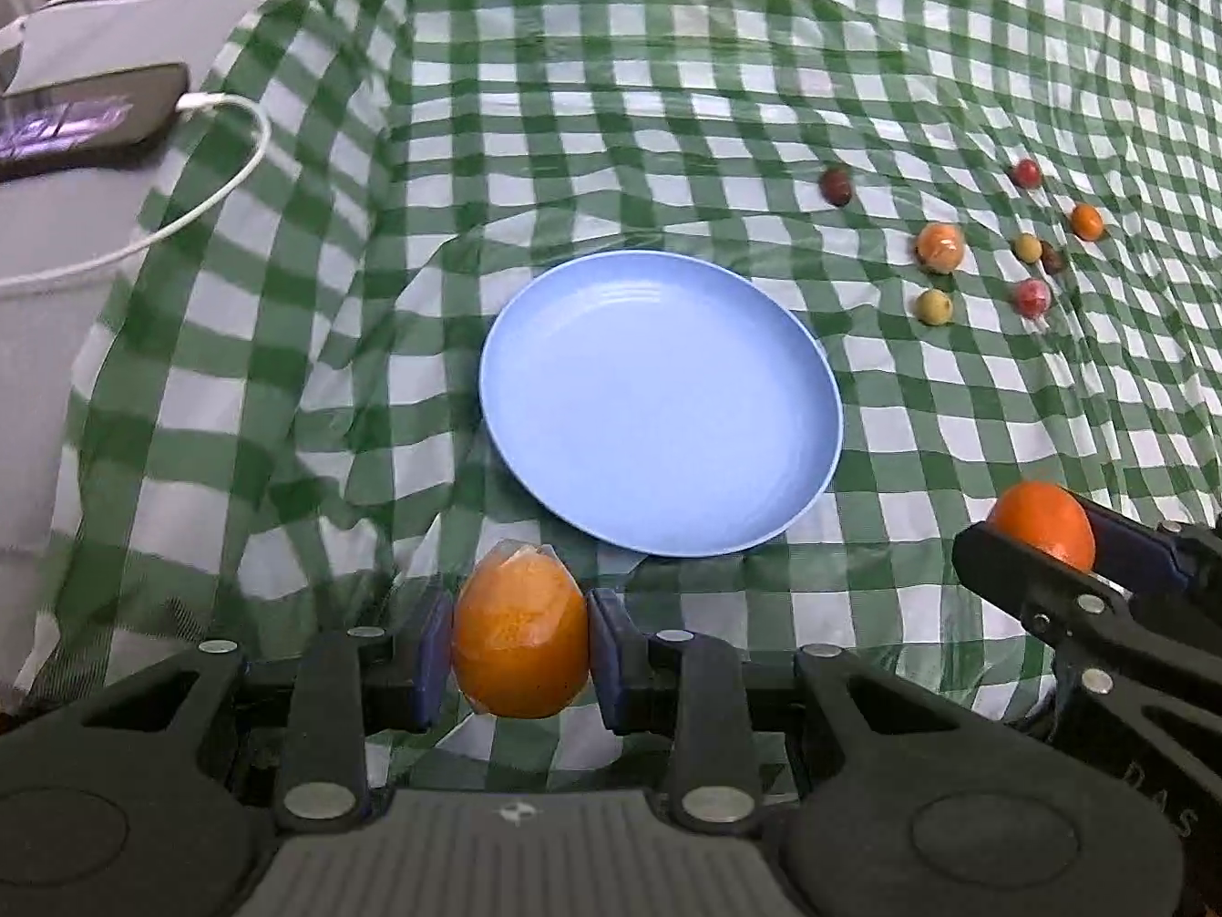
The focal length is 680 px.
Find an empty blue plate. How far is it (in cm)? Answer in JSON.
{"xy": [661, 396], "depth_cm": 37.3}
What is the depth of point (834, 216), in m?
0.47
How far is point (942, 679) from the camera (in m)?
0.29
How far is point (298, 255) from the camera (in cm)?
33.5
